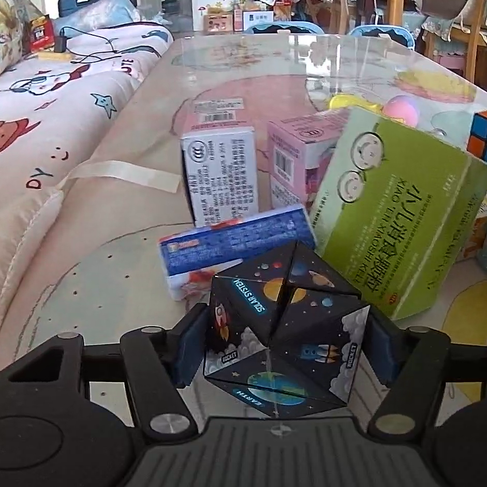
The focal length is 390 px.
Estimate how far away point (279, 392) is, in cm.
12.6
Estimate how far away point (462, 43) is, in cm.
187.8
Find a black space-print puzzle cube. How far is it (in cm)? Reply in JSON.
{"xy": [284, 338], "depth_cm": 12.0}
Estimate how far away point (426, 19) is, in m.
1.860
